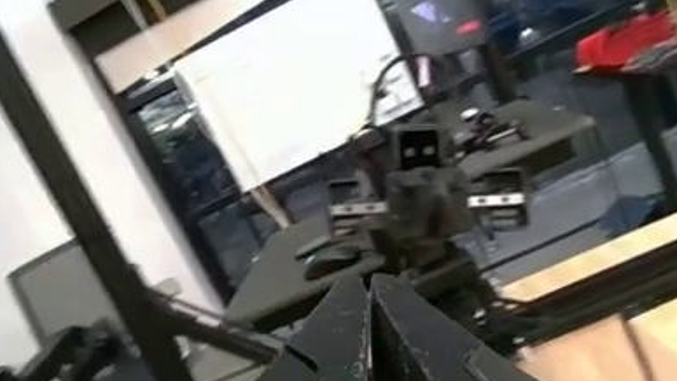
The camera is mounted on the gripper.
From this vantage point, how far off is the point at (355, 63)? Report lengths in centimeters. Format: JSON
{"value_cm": 331.3}
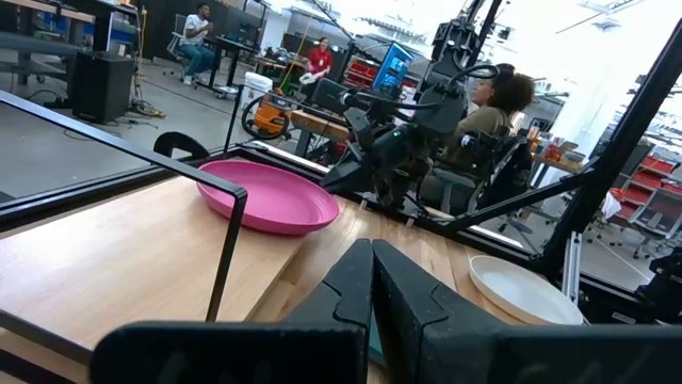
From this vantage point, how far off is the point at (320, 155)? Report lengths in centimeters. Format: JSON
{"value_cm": 239.5}
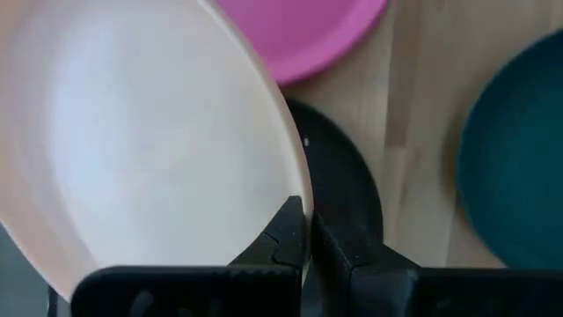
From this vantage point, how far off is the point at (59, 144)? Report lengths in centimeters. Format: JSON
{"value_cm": 15.5}
